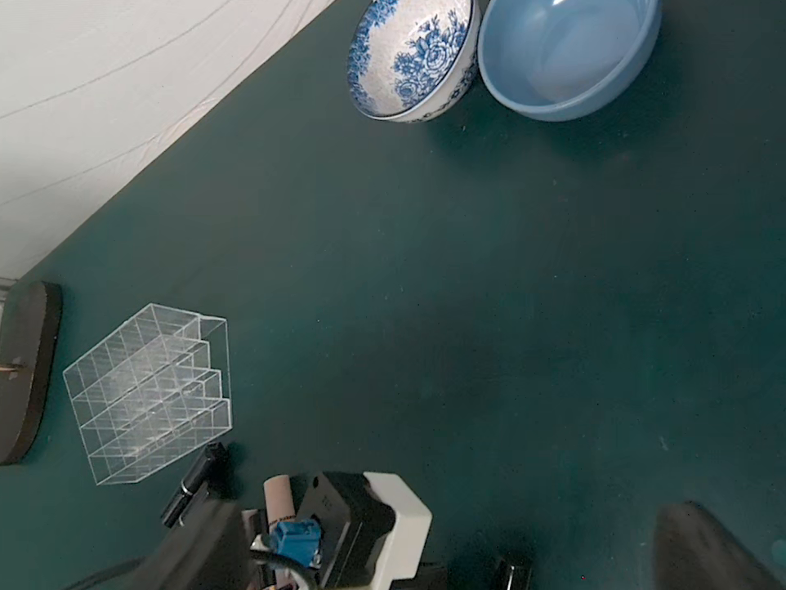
From the tips of the fingers, how far is it to the plain blue bowl at pixel 570,24, in centimeters?

34.6 centimeters.

Distance of the blue-and-white bowl at pixel 413,48 from the gripper fingertips, in centimeters?

38.8 centimeters.

